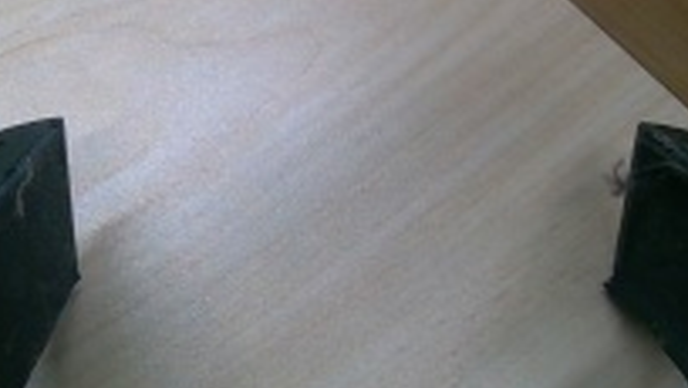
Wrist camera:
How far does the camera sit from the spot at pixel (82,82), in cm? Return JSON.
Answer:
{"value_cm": 11.3}
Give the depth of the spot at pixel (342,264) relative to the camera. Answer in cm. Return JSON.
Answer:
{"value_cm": 10.4}
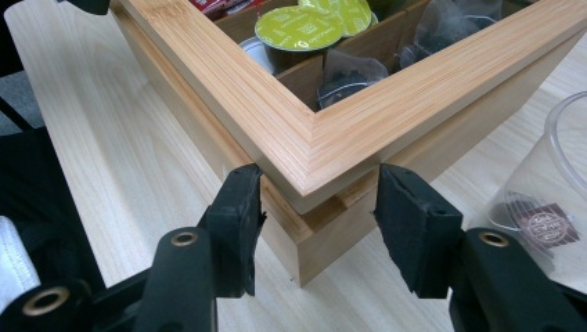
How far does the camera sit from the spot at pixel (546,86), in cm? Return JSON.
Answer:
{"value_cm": 25.8}
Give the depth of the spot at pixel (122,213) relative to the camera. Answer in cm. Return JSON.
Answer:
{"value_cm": 20.2}
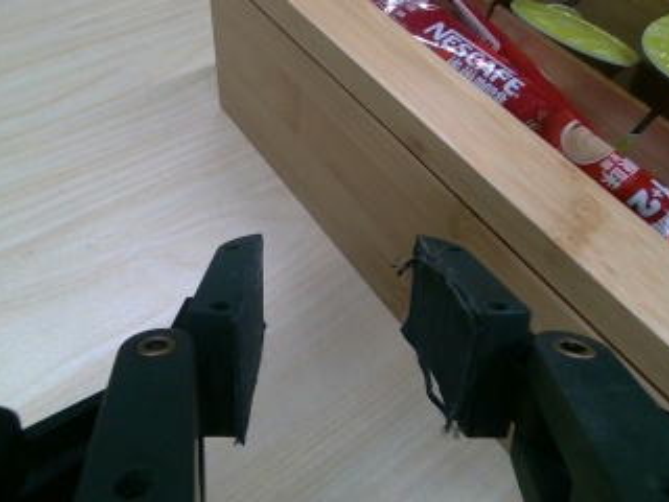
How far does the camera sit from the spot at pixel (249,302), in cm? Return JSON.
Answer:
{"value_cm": 8.5}
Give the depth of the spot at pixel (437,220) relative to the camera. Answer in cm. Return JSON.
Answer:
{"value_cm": 13.6}
